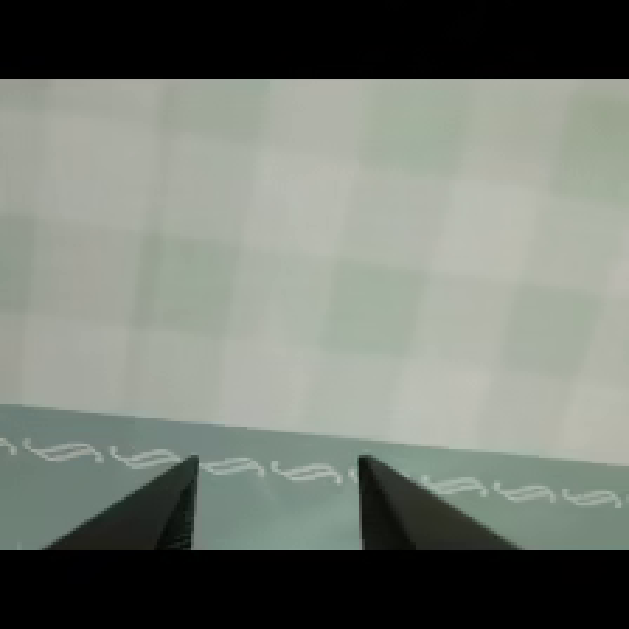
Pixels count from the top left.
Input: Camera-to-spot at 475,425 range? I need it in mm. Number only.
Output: 306
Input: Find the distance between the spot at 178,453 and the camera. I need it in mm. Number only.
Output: 295
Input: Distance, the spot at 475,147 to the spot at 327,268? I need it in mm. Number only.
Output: 80
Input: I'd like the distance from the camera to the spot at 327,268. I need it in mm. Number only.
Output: 279
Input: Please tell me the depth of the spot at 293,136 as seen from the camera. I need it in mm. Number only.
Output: 263
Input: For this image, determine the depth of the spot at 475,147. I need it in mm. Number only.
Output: 271
